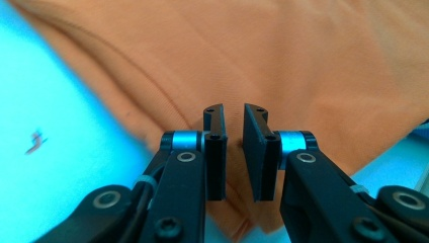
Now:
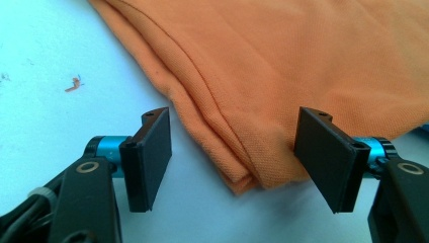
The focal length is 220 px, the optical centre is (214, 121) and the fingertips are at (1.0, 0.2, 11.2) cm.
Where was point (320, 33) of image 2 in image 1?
[299, 31]
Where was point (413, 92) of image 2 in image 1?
[394, 88]
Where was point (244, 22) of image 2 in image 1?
[216, 28]
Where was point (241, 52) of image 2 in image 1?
[218, 68]
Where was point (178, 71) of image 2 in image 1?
[153, 111]
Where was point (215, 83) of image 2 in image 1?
[195, 119]
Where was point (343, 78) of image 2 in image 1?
[325, 83]
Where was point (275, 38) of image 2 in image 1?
[252, 43]
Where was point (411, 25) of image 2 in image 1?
[388, 5]
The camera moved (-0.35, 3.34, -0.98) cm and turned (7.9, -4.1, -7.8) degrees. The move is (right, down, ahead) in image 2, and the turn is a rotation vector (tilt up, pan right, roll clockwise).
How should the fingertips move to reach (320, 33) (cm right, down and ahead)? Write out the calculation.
In image 1: (299, 31)
Lens distortion: small
Corrected for the turn = (299, 31) rotated by (-7.9, 4.1, 7.8) degrees = (323, 75)
Disparity in y = 75 - 33 = 42 px
Pixels from centre = 75 - 121 = -46 px
Depth = (focal length * move down - pixels from centre * move ahead) / disparity = (220 * 3.34 - (-46) * (-0.98)) / 42 = (734.8 - 45.08) / 42 = 689.72 / 42 = 16.4 cm
Right of the camera = (x - centre x) * depth / focal length = (320 - 214) * 16.4 / 220 = 7.9 cm
Down from the camera = (y - centre y) * depth / focal length = (33 - 121) * 16.4 / 220 = -6.6 cm
From the fingertips = (right, down, depth) - fingertips = (7.9, -6.6, 16.4) - (1.0, 0.2, 11.2) = (6.9, -6.8, 5.2) cm
If I closed now, would that point be between the fingertips? no
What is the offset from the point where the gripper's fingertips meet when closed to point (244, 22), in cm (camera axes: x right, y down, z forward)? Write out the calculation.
In image 1: (216, 28)
Lens distortion: small
Corrected for the turn = (216, 28) rotated by (-7.9, 4.1, 7.8) degrees = (241, 64)
Disparity in y = 64 - 22 = 42 px
Pixels from centre = 64 - 121 = -57 px
Depth = (focal length * move down - pixels from centre * move ahead) / disparity = (220 * 3.34 - (-57) * (-0.98)) / 42 = (734.8 - 55.86) / 42 = 678.94 / 42 = 16.2 cm
Right of the camera = (x - centre x) * depth / focal length = (244 - 214) * 16.2 / 220 = 2.2 cm
Down from the camera = (y - centre y) * depth / focal length = (22 - 121) * 16.2 / 220 = -7.3 cm
From the fingertips = (right, down, depth) - fingertips = (2.2, -7.3, 16.2) - (1.0, 0.2, 11.2) = (1.2, -7.5, 5.0) cm
If I closed now, would that point be between the fingertips? no
